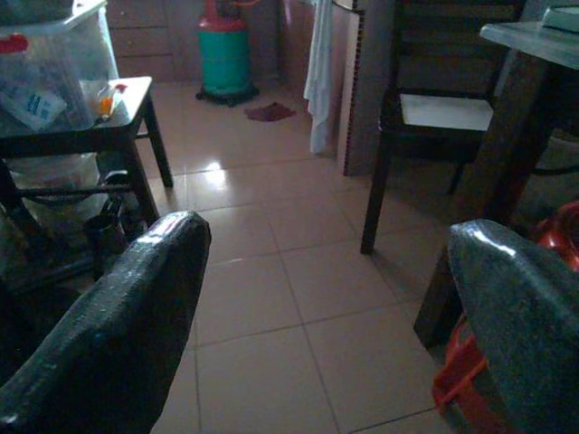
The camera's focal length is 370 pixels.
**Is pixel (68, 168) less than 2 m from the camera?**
Yes

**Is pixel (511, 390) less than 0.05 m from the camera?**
No

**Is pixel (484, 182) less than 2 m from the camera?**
Yes

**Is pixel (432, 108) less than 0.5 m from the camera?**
No

